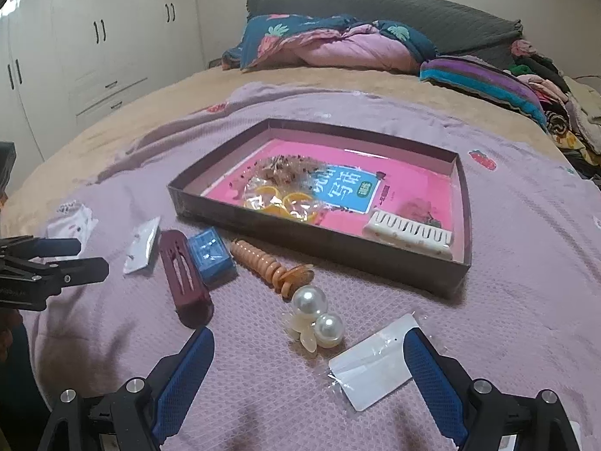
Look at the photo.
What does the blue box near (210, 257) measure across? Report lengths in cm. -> 3.1 cm
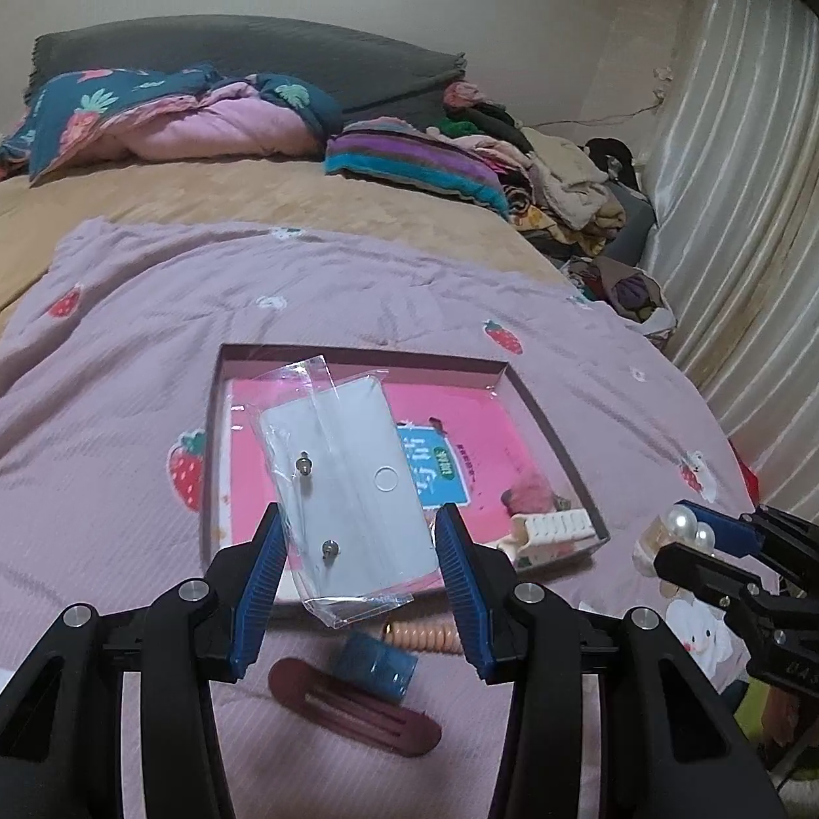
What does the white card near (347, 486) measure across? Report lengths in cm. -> 3.9 cm
